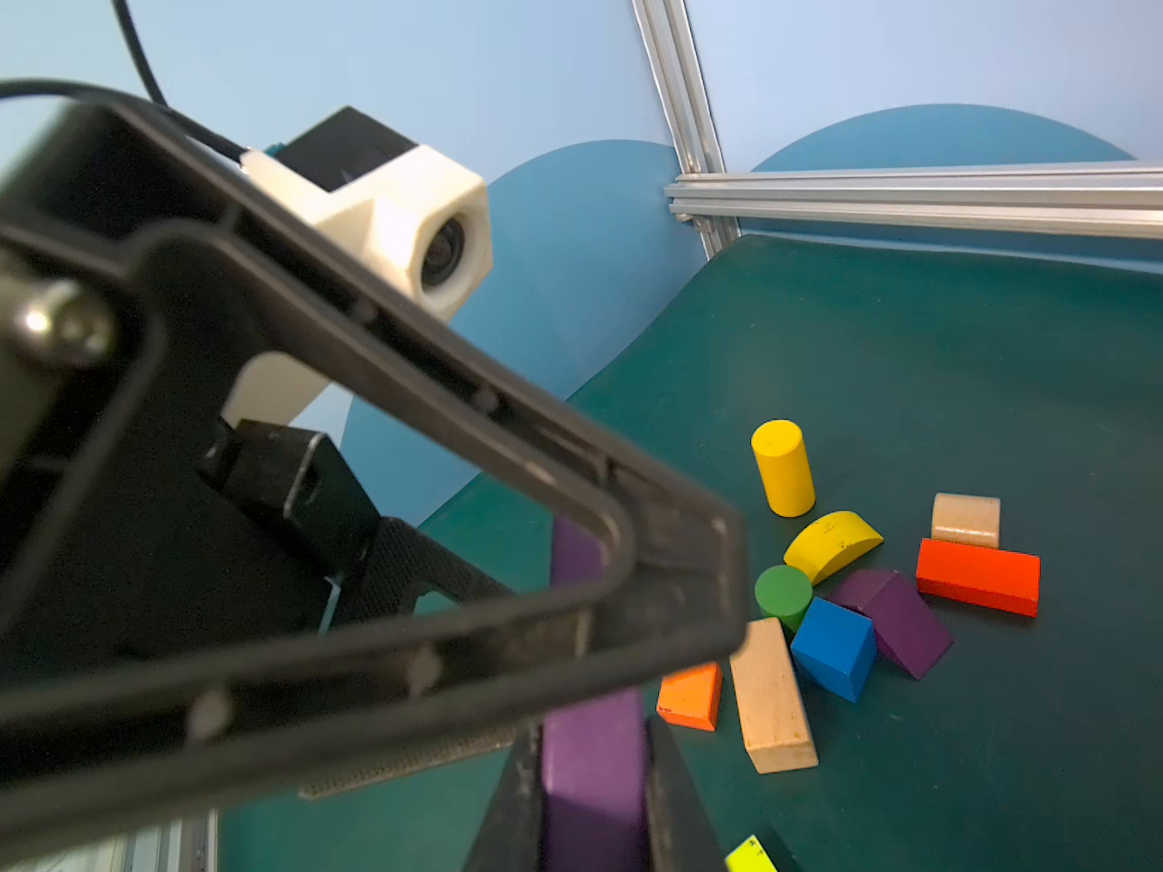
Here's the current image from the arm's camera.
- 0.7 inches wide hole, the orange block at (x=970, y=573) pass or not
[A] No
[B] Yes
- [A]
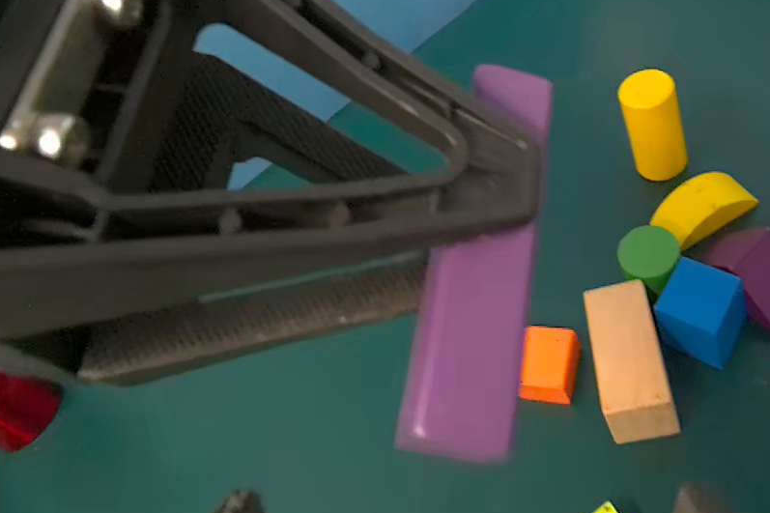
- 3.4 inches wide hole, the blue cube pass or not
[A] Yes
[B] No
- [A]
